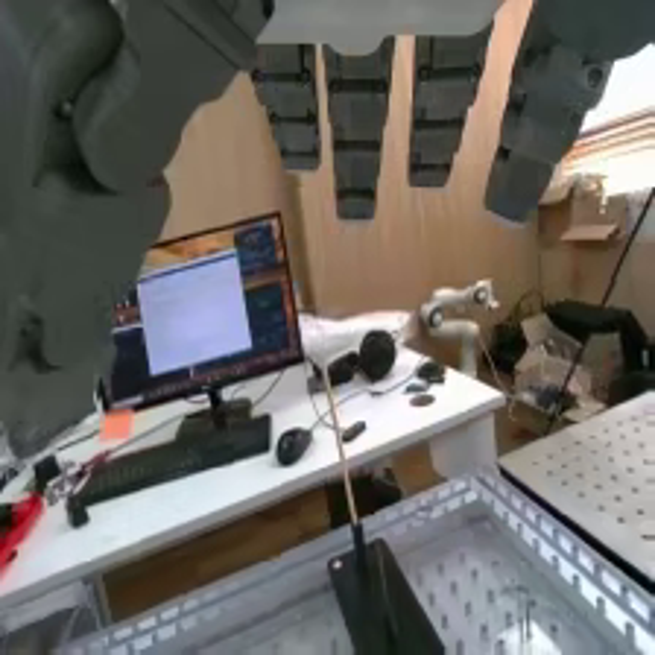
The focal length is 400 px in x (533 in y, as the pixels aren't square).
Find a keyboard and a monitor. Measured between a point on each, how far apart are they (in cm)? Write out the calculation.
Keyboard: at (200, 451), depth ≈ 93.5 cm
Monitor: at (211, 311), depth ≈ 108.5 cm
Difference in the image plane ≈ 25.2 cm
Depth difference = 108.5 - 93.5 = 15.0 cm
Distance = √(difference in the image plane² + depth difference²) = √(25.2² + 15.0²) = 29.3 cm
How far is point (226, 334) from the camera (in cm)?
108.8
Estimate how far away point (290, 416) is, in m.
1.04
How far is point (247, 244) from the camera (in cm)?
109.6
